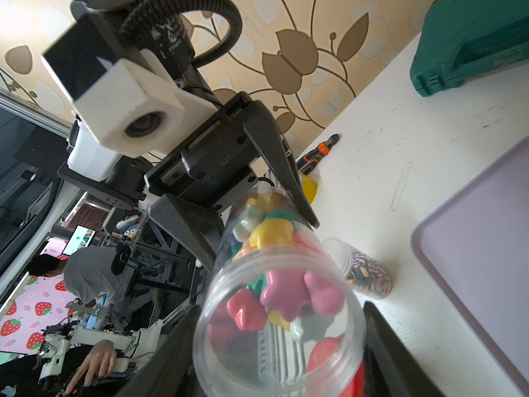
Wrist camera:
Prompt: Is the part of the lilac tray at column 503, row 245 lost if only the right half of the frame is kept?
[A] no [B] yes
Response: A

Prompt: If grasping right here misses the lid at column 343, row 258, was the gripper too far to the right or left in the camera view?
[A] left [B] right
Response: A

